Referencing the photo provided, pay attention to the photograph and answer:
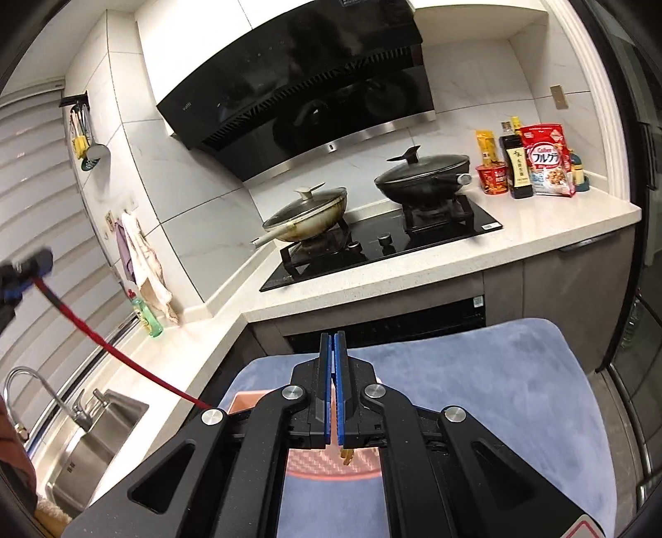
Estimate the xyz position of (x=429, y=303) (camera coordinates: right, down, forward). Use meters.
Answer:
(0.242, 0.062, 0.607)

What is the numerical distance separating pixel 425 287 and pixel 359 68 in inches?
28.48

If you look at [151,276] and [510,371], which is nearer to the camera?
[510,371]

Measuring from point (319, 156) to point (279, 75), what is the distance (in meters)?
0.423

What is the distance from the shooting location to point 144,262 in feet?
2.297

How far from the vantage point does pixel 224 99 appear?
2.078 feet

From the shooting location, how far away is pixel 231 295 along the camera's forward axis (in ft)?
2.903

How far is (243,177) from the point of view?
1.047m

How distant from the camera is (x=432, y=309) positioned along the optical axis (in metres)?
0.624

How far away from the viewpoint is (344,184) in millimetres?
1070

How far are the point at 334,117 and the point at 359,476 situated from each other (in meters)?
1.028

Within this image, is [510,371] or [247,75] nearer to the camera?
[510,371]

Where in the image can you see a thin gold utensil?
[346,455]

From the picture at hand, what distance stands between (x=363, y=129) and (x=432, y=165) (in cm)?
38.3

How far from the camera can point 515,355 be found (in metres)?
0.325

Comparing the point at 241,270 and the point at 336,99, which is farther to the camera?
the point at 241,270

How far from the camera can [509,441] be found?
217mm

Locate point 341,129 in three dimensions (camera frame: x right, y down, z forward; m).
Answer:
(0.033, -0.573, 0.870)

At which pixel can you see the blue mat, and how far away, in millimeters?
[497, 393], 289 millimeters
